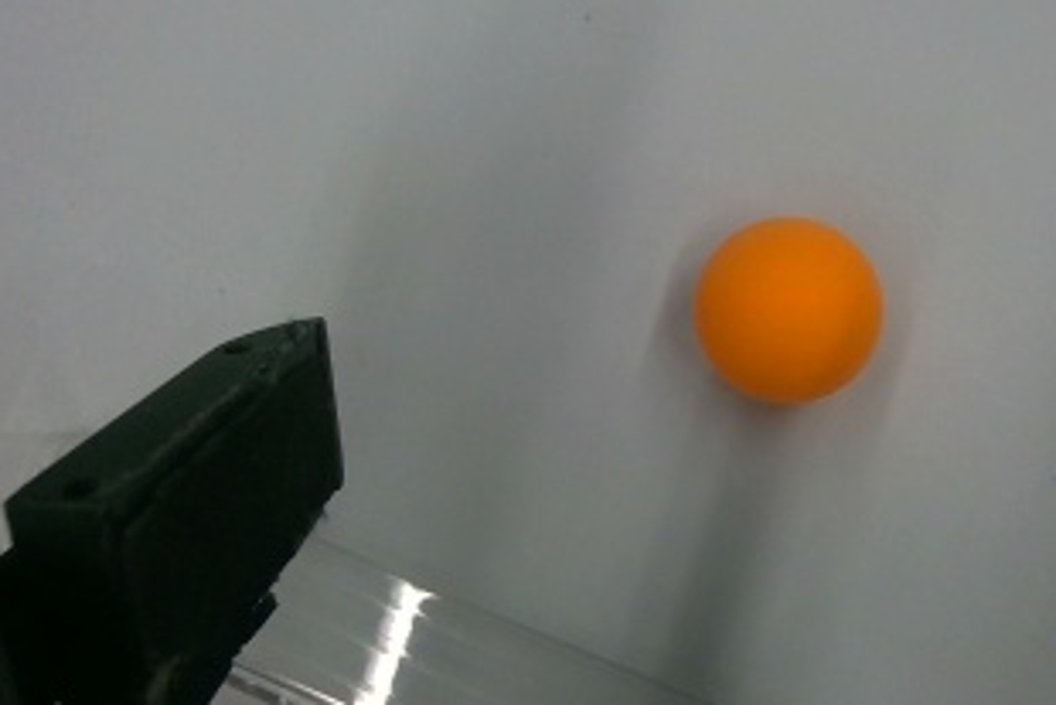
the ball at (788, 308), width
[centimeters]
4.0
